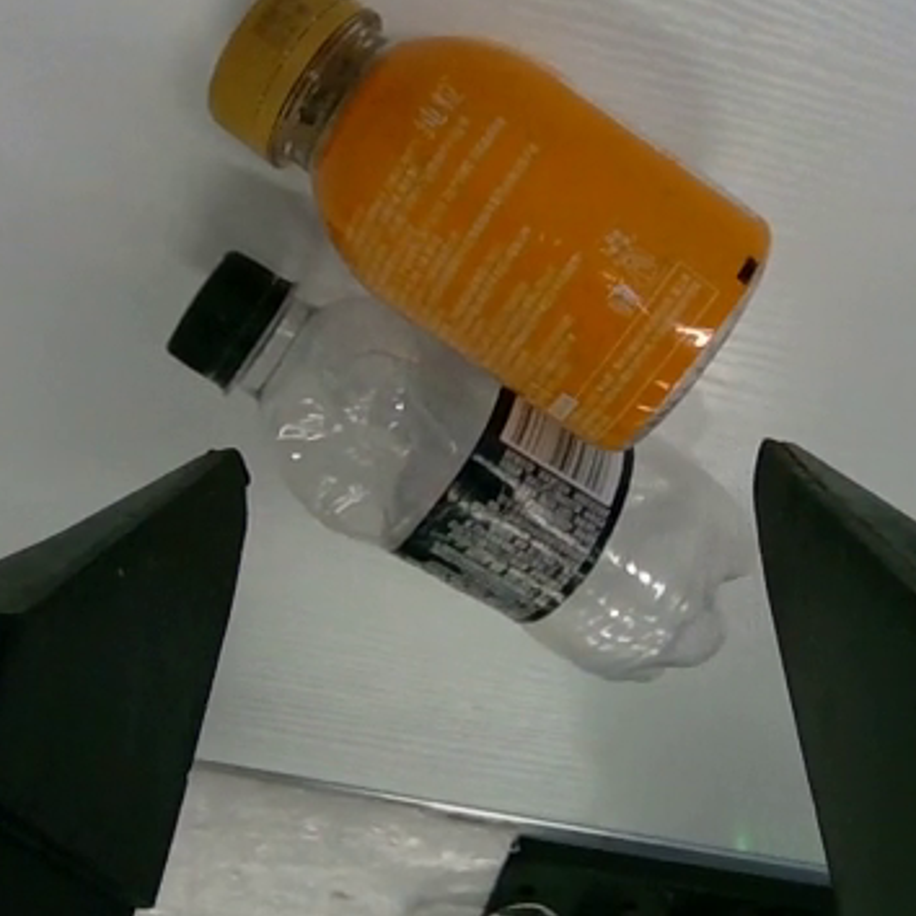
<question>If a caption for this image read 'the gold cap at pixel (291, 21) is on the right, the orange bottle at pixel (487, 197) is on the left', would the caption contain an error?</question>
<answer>yes</answer>
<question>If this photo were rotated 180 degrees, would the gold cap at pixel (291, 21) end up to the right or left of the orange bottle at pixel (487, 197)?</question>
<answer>right</answer>
